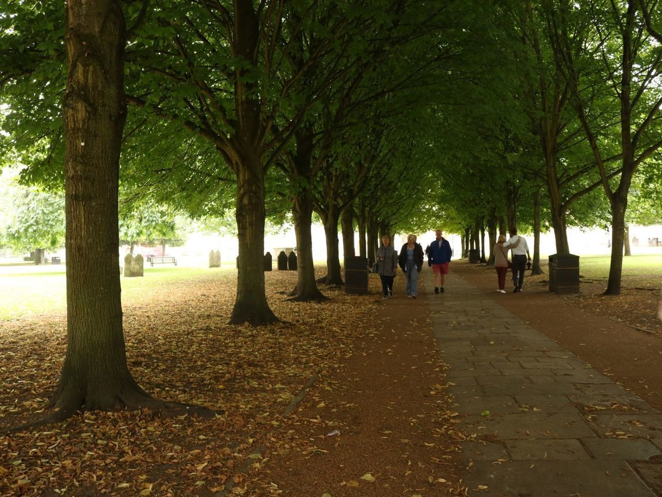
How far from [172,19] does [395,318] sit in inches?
294

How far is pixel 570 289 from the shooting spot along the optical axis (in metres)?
16.9

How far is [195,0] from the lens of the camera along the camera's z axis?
1074 centimetres

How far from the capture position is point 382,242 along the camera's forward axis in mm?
16997

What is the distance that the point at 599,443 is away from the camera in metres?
4.50

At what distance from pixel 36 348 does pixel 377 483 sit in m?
7.28

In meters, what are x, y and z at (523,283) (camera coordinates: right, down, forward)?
(6.94, 1.26, 20.66)

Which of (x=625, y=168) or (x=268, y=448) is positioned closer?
(x=268, y=448)

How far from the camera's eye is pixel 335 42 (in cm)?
1039

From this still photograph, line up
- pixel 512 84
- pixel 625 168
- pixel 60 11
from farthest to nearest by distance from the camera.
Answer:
pixel 625 168, pixel 512 84, pixel 60 11

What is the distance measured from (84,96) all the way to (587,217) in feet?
109

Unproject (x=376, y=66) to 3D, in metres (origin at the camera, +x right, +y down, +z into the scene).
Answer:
(1.05, -4.22, 13.28)

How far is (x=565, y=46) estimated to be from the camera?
15553 millimetres

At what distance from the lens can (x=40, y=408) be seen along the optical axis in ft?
18.6

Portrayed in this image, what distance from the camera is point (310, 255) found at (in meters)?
16.2

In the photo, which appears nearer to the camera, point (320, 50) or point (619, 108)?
point (320, 50)

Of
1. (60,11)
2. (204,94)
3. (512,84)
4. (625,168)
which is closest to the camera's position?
(60,11)

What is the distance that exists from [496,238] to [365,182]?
23124 millimetres

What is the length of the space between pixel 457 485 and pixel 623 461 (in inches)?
49.3

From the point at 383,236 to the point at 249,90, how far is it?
24.3 ft

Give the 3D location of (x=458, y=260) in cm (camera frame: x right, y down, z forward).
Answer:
(1261, 121, 5666)

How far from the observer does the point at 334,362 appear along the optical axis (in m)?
8.22

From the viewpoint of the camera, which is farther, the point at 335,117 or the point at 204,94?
the point at 335,117
